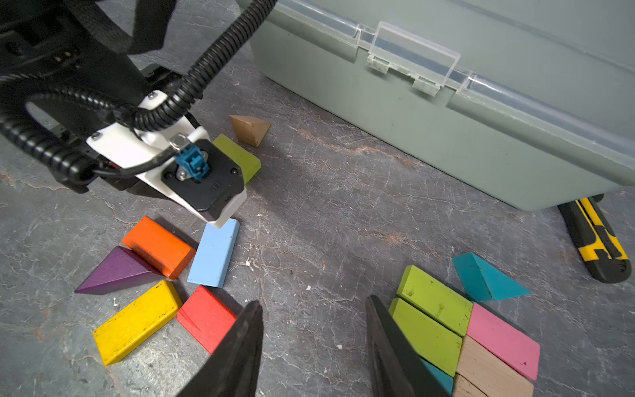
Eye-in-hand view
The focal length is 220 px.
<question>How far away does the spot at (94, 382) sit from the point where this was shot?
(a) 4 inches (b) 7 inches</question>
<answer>b</answer>
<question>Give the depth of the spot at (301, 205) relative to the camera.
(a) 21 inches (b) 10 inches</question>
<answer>b</answer>
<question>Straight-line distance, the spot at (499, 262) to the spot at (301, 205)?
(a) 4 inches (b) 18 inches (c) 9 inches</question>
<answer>c</answer>
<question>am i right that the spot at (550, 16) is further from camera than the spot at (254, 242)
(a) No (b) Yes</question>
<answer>a</answer>
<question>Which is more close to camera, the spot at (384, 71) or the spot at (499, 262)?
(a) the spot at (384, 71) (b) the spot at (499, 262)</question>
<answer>a</answer>
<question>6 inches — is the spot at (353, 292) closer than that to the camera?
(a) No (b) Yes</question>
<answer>a</answer>
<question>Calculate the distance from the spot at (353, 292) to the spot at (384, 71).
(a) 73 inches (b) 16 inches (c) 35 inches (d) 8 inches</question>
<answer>d</answer>
